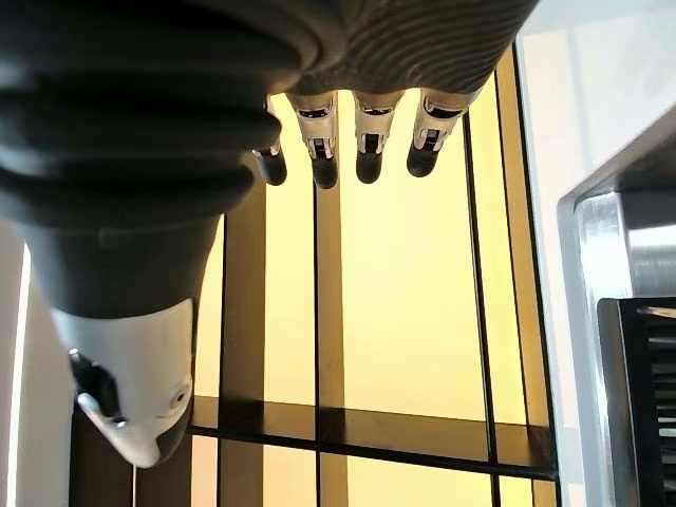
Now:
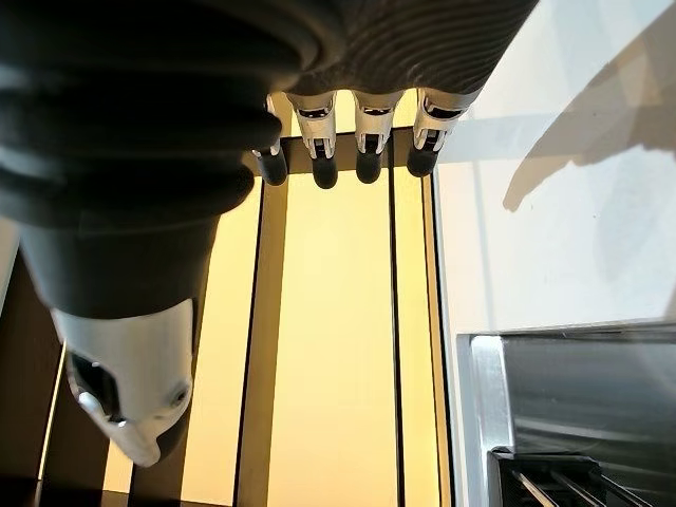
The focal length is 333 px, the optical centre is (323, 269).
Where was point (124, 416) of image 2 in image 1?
on the gripper
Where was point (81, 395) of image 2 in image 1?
on the gripper
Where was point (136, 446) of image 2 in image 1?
on the gripper
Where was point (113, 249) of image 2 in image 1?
on the gripper
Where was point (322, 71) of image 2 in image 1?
on the gripper
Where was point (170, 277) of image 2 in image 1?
on the gripper
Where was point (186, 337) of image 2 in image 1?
on the gripper
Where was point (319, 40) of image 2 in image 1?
on the gripper
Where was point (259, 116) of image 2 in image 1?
on the gripper
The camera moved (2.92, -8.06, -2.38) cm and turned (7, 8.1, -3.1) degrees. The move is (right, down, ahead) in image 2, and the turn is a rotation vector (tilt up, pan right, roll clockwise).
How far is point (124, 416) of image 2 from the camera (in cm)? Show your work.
Same point in image 1: it moves with the camera, so can't triangulate
Estimated depth ~ 6.5 cm
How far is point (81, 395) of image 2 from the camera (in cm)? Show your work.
Same point in image 1: it moves with the camera, so can't triangulate
Estimated depth ~ 5.9 cm
